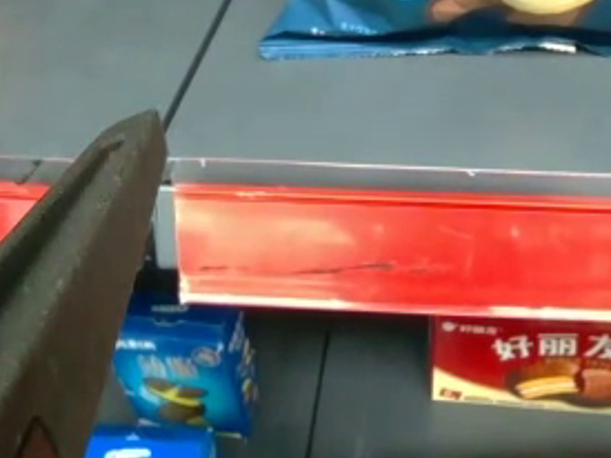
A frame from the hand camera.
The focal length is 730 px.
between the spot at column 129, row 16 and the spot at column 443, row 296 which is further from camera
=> spot at column 129, row 16
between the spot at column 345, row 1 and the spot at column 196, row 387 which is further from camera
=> spot at column 196, row 387
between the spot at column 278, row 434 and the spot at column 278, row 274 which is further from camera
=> spot at column 278, row 434
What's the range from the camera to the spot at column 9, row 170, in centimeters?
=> 25.7
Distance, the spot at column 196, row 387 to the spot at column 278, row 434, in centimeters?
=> 8.9
